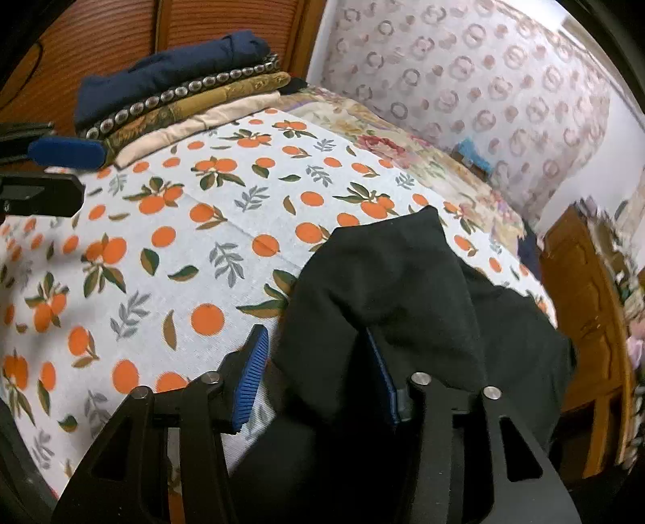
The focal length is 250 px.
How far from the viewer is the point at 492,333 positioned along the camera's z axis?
144mm

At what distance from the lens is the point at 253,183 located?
0.216m

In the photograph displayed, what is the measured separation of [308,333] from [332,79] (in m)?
2.317

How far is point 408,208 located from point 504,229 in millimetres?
948

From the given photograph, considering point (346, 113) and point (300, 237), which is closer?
point (300, 237)

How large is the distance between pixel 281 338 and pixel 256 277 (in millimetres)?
56

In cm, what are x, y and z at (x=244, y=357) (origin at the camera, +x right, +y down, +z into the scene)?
(-2.7, 3.5, 8.8)

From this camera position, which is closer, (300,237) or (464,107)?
(300,237)

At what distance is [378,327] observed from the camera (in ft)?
0.364

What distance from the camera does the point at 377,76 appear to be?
150.7 centimetres

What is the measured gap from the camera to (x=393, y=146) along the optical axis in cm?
99.4

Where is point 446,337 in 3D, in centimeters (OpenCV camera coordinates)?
(6.2, 3.3, 10.2)

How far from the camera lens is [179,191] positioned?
0.194 metres

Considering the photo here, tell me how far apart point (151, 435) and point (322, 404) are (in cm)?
7.3

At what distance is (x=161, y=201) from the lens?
0.183 meters

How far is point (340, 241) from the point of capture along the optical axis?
5.88 inches

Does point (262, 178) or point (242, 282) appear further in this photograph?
point (262, 178)
